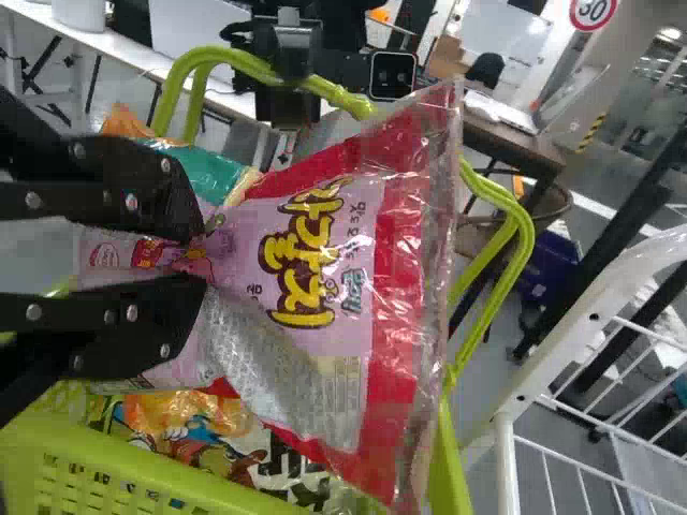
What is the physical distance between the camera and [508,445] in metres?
0.27

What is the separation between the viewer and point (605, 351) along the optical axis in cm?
173.4

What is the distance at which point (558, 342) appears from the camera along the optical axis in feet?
0.82

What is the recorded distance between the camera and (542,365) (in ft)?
0.85

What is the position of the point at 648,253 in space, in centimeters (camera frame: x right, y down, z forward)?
(15.6, -0.1, 21.7)

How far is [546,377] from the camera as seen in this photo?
0.861ft

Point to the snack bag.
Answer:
(397, 247)

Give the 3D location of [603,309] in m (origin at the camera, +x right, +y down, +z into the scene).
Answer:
(0.141, 0.030, 0.232)

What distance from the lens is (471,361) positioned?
181.8 centimetres

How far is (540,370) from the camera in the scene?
0.26 metres

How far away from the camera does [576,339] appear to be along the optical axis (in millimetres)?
246
